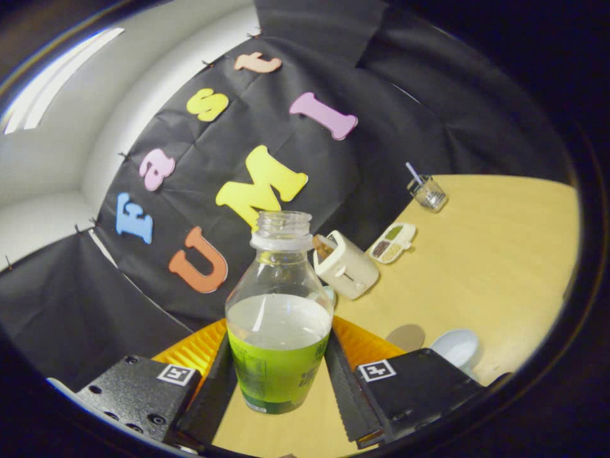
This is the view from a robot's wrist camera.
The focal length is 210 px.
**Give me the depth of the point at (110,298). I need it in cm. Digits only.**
62.7

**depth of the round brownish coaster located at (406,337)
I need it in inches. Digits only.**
11.6

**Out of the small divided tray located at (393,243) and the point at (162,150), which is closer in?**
small divided tray located at (393,243)

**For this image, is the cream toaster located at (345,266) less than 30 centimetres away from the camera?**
Nope.

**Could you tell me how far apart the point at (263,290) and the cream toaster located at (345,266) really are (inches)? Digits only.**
17.7

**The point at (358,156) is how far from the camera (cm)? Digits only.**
76.7

